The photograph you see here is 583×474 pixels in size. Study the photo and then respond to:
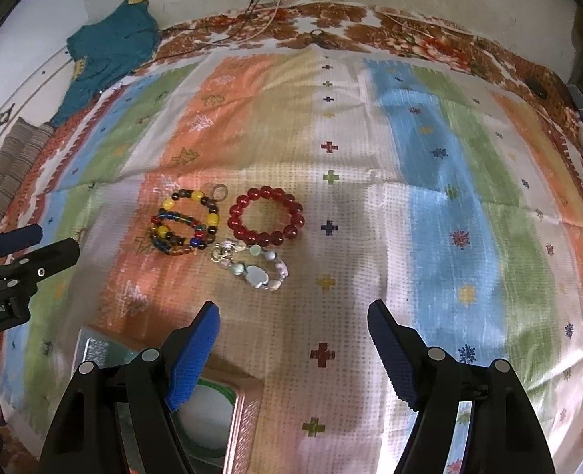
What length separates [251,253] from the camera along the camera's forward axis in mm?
224

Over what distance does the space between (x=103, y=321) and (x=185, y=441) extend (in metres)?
0.144

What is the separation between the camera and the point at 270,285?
0.205 meters

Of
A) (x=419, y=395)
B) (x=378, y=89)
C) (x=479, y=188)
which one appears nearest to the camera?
(x=419, y=395)

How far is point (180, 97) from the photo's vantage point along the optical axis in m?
0.373

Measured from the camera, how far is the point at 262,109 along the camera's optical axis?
12.92 inches

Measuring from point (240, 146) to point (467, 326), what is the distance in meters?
0.320

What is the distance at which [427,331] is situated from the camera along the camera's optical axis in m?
0.177

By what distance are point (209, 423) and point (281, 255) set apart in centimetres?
16.3

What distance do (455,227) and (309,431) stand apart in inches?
9.21

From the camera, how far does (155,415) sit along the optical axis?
0.046 meters

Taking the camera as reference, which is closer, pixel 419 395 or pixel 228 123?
pixel 419 395

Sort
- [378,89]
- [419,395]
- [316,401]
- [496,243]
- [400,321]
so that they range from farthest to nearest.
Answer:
[378,89] > [496,243] > [400,321] > [316,401] > [419,395]

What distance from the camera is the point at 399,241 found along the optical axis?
21.5 centimetres

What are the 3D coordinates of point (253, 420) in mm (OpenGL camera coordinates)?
(-28, -130, -138)

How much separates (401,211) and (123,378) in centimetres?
25.0

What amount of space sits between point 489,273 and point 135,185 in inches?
16.85

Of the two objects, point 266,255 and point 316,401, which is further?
point 266,255

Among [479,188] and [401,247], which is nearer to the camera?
[401,247]

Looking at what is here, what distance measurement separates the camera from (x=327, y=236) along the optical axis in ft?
0.738

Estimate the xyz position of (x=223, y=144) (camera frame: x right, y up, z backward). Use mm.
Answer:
(-88, 119, -296)

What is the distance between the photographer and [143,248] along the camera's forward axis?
0.767 feet

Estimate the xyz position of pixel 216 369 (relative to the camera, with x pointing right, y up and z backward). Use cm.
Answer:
(-6.2, -10.7, -17.4)
